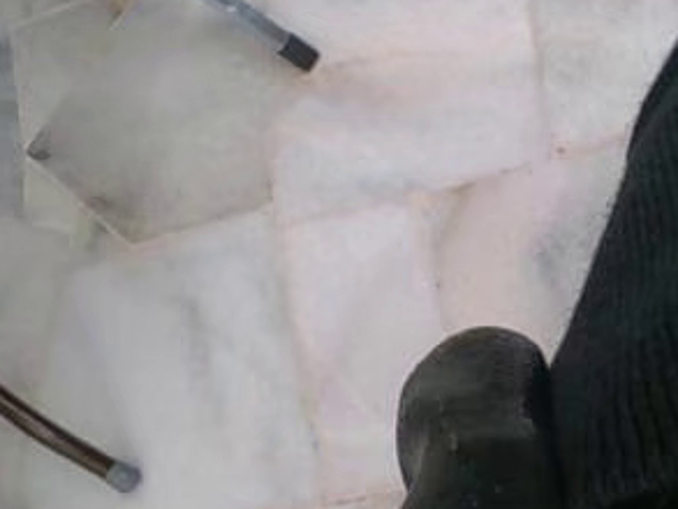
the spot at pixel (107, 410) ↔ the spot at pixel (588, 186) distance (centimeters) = 50.2
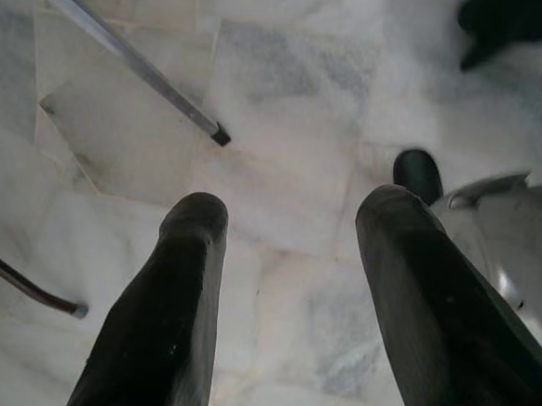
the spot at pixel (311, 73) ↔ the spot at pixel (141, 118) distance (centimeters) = 29.7
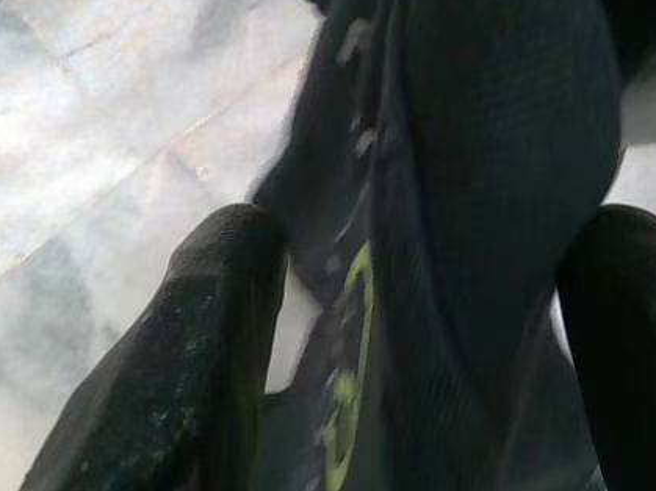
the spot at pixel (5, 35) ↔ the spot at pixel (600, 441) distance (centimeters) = 94.5
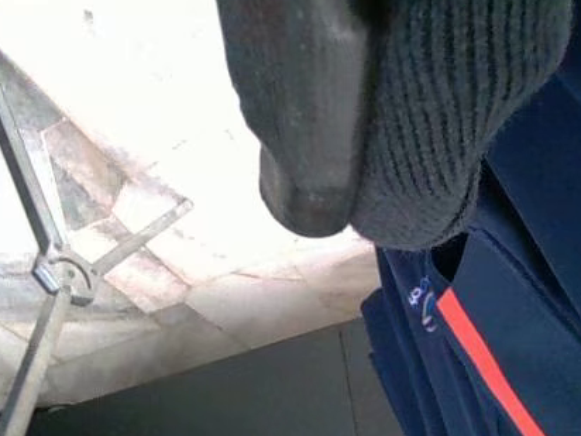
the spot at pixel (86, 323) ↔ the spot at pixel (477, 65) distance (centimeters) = 132.1
